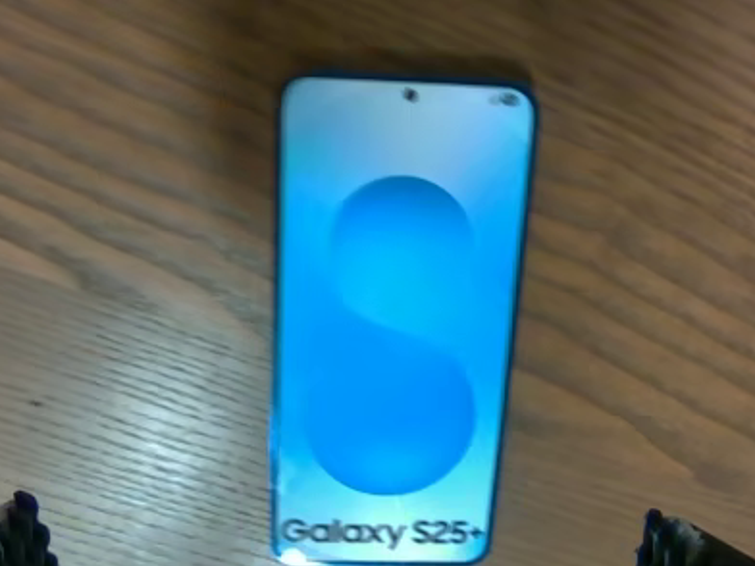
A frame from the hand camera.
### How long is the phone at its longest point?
0.154 m

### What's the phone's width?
0.073 m

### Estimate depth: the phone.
0.179 m

